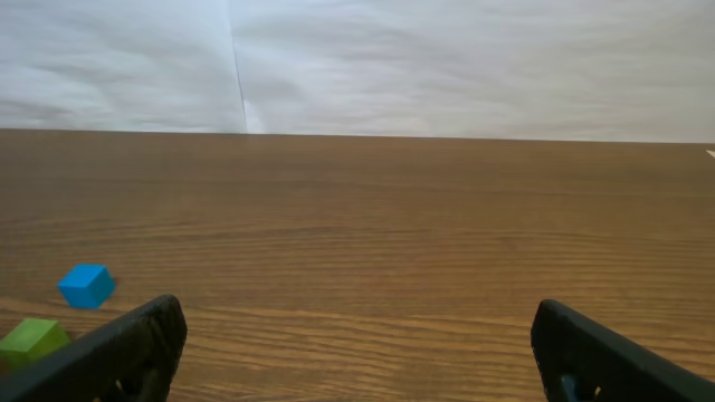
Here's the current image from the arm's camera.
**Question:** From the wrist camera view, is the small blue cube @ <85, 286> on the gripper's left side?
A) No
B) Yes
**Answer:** B

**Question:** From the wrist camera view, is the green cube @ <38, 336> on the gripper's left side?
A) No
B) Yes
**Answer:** B

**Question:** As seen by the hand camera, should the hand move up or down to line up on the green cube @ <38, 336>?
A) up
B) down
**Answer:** B

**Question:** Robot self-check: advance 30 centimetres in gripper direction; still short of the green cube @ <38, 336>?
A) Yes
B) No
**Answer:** B

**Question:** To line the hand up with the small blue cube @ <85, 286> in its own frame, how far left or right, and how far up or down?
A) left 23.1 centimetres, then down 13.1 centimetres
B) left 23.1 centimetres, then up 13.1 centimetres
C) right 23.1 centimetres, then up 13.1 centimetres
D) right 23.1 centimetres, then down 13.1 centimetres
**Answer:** A

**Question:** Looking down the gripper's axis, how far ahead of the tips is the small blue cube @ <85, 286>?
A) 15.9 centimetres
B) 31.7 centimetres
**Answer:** A

